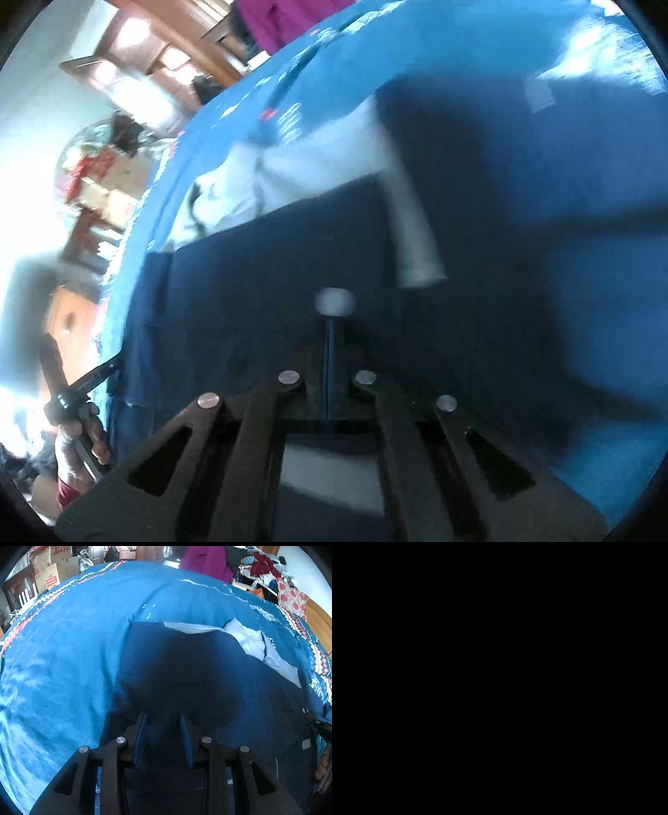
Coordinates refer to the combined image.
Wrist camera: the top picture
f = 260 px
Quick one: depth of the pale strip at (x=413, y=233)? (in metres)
0.128 metres
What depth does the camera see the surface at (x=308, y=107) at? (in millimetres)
259 millimetres
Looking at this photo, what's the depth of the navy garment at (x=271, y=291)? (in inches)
6.6 inches
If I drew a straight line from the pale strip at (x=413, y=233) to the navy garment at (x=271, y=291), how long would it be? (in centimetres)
9.7 centimetres
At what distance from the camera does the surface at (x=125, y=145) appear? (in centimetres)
136.3 centimetres
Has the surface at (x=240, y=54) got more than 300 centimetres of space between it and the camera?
no
